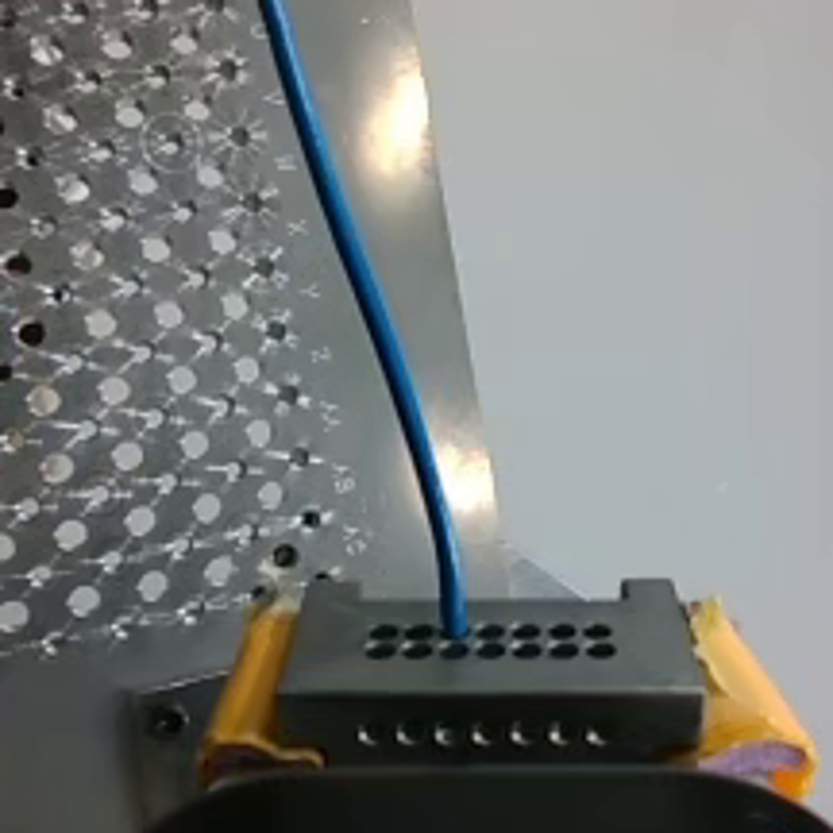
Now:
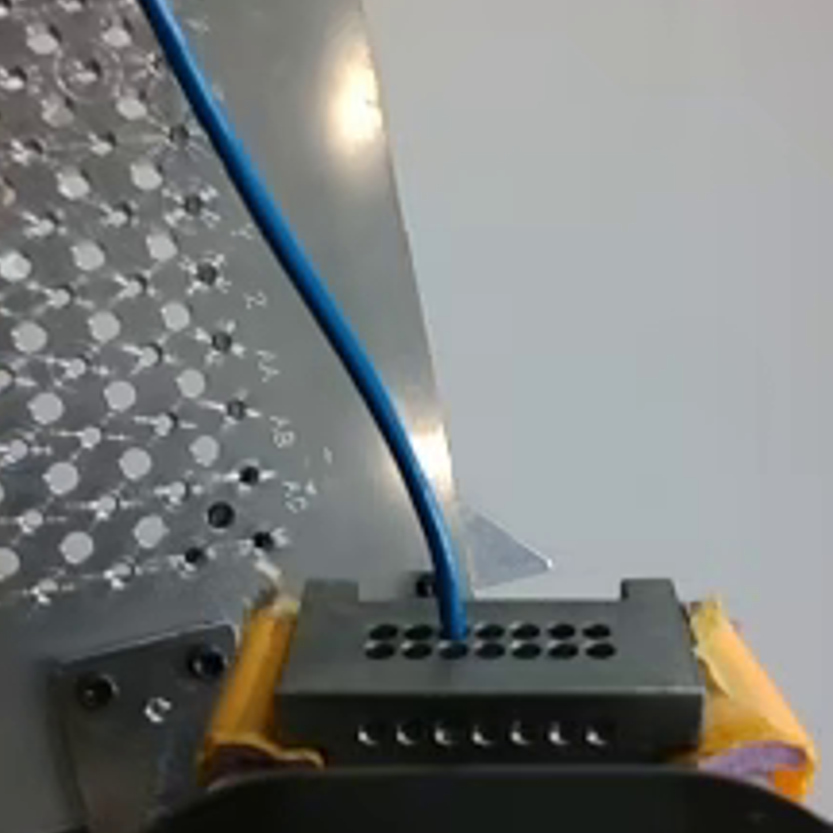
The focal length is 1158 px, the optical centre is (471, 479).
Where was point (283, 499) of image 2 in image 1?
[343, 542]
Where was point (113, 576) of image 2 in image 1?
[185, 613]
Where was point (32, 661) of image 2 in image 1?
[108, 693]
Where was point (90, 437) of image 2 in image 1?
[167, 483]
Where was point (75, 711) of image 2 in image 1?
[147, 741]
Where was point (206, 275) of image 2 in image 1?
[275, 333]
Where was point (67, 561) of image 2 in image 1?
[143, 598]
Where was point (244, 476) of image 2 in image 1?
[307, 519]
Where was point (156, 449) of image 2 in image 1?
[226, 494]
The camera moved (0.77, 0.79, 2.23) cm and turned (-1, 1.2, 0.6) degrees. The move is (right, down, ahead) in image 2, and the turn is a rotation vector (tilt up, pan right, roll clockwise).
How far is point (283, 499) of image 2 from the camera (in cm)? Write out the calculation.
Same point in image 1: (343, 542)
Lens distortion: small
With the camera's turn undone = (343, 542) rotated by (1, -1.2, -0.6) degrees = (319, 523)
Disparity in x = 319 - 283 = 36 px
Pixels from centre = 319 - 471 = -152 px
Depth = (focal length * move right - pixels from centre * move ahead) / disparity = (1158 * 0.77 - (-152) * 2.23) / 36 = (891.66 - (-338.96)) / 36 = 1230.62 / 36 = 34.2 cm
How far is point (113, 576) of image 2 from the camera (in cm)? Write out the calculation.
Same point in image 1: (185, 613)
Lens distortion: small
With the camera's turn undone = (185, 613) rotated by (1, -1.2, -0.6) degrees = (161, 596)
Disparity in x = 161 - 113 = 48 px
Pixels from centre = 161 - 471 = -310 px
Depth = (focal length * move right - pixels from centre * move ahead) / disparity = (1158 * 0.77 - (-310) * 2.23) / 48 = (891.66 - (-691.3)) / 48 = 1582.96 / 48 = 33.0 cm
